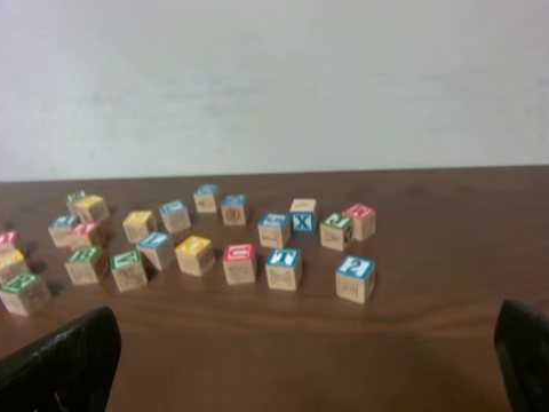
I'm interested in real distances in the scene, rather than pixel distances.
Between the spot at (379, 95) and the spot at (238, 152), the distance is 25 cm.
As for the spot at (364, 216) and the spot at (514, 139), the farther away is the spot at (514, 139).
Given the spot at (460, 290) and the spot at (379, 95), the farther one from the lens is the spot at (379, 95).
